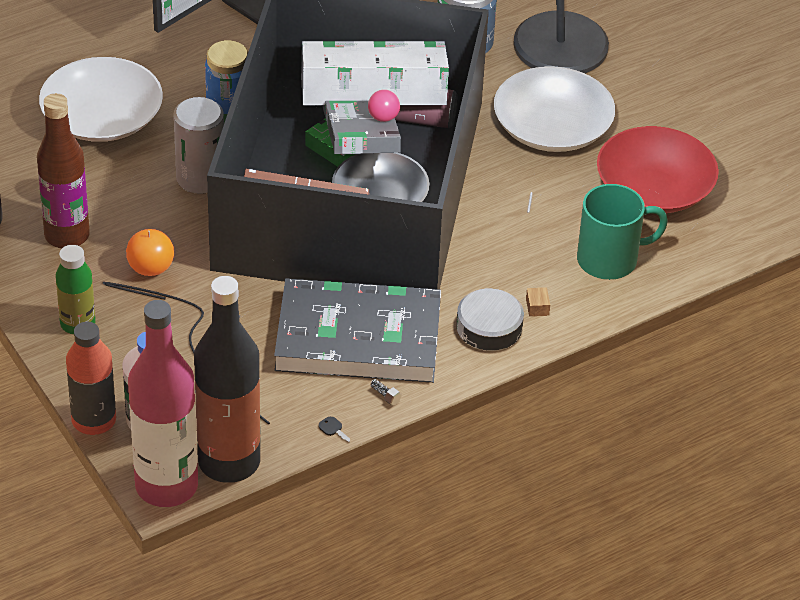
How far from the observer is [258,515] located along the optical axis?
13.648 ft

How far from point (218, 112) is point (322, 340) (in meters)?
0.365

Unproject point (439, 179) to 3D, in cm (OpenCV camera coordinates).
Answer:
(5.4, -16.4, 337.9)

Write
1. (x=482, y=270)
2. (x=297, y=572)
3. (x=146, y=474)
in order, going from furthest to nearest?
(x=297, y=572) → (x=482, y=270) → (x=146, y=474)

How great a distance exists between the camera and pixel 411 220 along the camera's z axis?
10.235 ft

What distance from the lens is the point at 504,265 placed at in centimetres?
327.1

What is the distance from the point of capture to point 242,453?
296.5cm

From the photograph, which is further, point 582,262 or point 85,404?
point 582,262

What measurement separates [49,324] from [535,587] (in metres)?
1.207

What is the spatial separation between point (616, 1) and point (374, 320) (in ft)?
2.543

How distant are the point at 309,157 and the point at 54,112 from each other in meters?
0.423

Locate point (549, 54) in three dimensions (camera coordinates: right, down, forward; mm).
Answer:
(213, -351, 3547)

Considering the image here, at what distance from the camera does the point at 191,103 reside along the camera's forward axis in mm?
3291

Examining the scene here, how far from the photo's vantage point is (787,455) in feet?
14.078

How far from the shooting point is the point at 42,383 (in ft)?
10.168

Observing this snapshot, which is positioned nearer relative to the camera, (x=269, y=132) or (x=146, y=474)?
(x=146, y=474)

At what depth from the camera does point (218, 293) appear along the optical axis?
9.181 ft

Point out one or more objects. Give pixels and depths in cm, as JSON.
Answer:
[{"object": "bottle", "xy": [74, 289], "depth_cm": 310.1}]
